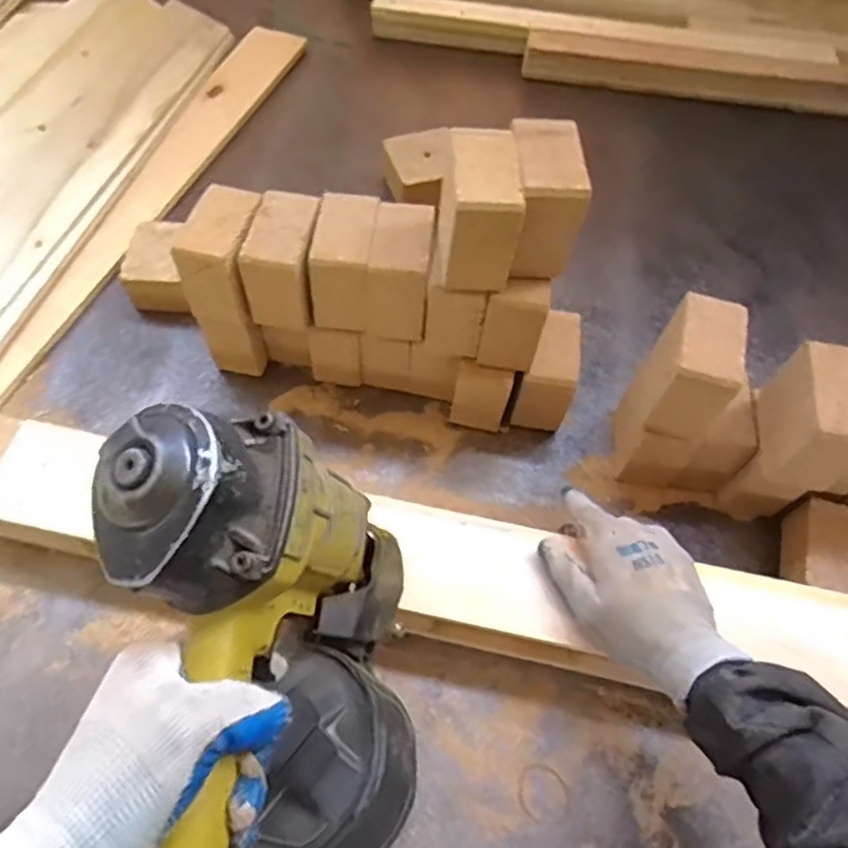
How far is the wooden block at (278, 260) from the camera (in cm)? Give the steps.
Opposite edges: (283, 191), (272, 328)
True size ≈ 12.7 cm
Apparent size = √((283 - 272)² + (328 - 191)²) = 137 px
Focal length ≈ 670 px
Distance from the camera = focal length · true size / apparent size = 670 · 12.7 / 137 = 62.1 cm
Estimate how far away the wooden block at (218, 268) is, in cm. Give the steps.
Opposite edges: (215, 185), (222, 370)
True size ≈ 18.2 cm
Apparent size = √((222 - 215)² + (370 - 185)²) = 185 px
Distance from the camera = focal length · true size / apparent size = 670 · 18.2 / 185 = 65.9 cm
